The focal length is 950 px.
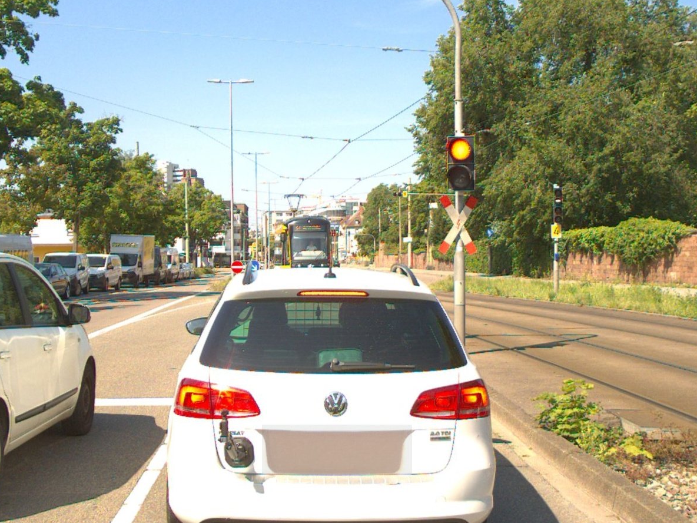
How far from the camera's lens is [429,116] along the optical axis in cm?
5807

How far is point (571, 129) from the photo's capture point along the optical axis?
53593mm

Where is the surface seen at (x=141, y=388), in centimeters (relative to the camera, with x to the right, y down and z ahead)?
(-244, 143, 1115)

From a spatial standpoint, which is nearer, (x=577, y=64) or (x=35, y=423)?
(x=35, y=423)

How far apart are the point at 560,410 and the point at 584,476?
117 centimetres

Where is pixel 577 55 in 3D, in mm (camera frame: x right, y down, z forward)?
(12782, -10968, 53464)

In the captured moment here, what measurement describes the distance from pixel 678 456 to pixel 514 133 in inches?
1943

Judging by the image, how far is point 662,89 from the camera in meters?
54.4

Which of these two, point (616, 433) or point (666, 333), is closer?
point (616, 433)

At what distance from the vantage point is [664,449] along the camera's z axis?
24.3 ft

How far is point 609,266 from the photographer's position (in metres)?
44.6

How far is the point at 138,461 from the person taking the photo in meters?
7.21

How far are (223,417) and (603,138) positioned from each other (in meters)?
49.6

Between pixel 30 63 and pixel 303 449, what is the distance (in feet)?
111

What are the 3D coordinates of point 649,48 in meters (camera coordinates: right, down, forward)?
(17.15, -11.60, 54.95)

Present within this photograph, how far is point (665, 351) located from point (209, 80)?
3798 centimetres

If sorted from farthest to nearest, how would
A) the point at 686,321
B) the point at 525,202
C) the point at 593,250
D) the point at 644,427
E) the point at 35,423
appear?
the point at 525,202 > the point at 593,250 > the point at 686,321 > the point at 644,427 > the point at 35,423

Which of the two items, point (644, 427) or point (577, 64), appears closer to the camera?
point (644, 427)

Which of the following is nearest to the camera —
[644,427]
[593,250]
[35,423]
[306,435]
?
[306,435]

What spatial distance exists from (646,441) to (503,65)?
163ft

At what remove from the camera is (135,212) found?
6534 centimetres

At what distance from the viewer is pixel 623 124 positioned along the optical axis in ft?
177

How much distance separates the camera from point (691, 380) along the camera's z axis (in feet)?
34.7
